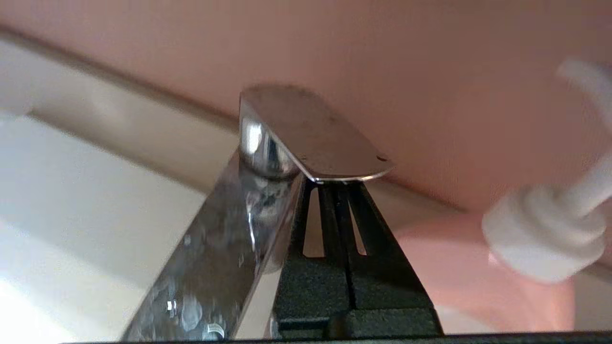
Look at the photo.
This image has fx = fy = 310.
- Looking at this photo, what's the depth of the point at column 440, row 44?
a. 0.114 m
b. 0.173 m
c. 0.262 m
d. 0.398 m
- b.
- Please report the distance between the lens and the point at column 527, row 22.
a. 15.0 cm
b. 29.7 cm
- a.
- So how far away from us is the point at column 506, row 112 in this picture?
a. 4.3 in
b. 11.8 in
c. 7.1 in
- c.
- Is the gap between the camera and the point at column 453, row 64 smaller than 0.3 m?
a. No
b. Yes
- b.
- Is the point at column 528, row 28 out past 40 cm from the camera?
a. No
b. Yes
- a.
